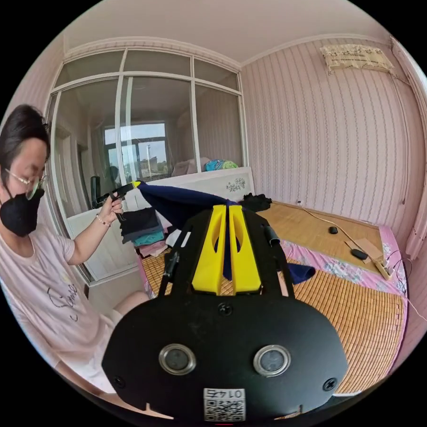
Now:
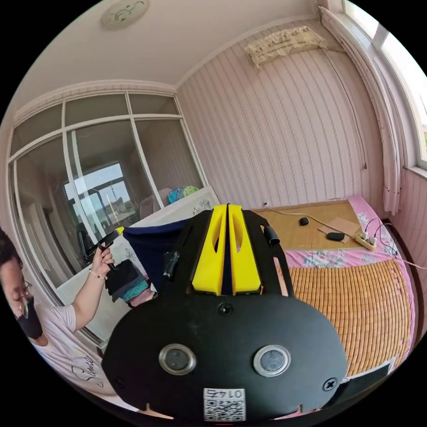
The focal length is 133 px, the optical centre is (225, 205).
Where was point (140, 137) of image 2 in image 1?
[197, 101]
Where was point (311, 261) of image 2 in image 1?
[331, 268]
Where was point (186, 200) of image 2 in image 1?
[223, 173]
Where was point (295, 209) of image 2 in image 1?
[327, 216]
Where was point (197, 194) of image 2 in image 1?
[235, 171]
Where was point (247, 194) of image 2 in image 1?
[284, 187]
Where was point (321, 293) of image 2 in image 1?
[332, 300]
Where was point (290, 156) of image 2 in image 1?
[338, 164]
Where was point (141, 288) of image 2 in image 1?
[157, 237]
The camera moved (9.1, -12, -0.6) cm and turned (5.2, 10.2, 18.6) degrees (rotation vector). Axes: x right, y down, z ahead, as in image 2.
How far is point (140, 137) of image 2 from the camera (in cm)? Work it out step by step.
Match in image 1: (197, 101)
Lens distortion: too large to triangulate
Estimated depth: about 138.4 cm
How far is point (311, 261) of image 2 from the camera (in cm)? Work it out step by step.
Match in image 1: (331, 268)
Lens distortion: too large to triangulate
Estimated depth: about 69.7 cm
